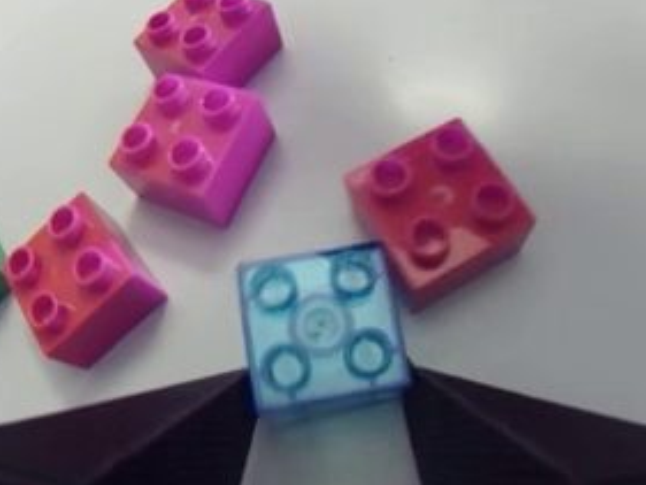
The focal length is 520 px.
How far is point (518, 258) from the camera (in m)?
0.124
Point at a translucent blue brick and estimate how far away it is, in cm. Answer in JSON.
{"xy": [318, 313], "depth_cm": 11.0}
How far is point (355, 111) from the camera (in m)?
0.145
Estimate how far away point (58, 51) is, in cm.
17.6
